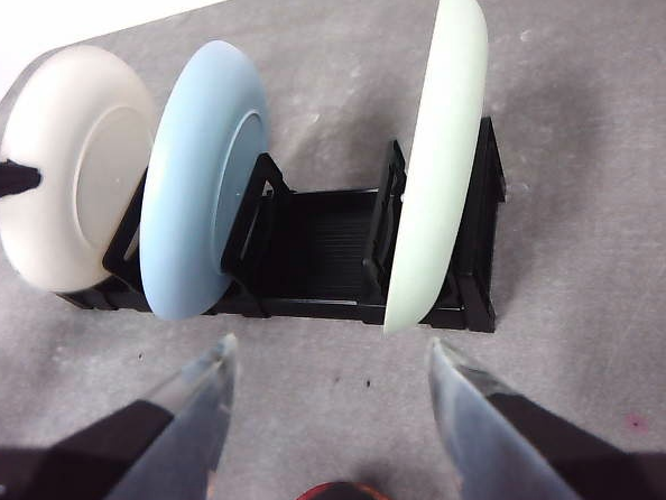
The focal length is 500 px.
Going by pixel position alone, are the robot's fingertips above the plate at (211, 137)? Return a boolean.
false

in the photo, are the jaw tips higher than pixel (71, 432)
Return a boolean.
true

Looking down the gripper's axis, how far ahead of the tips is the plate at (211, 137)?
17.7 centimeters

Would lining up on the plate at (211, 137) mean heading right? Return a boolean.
false

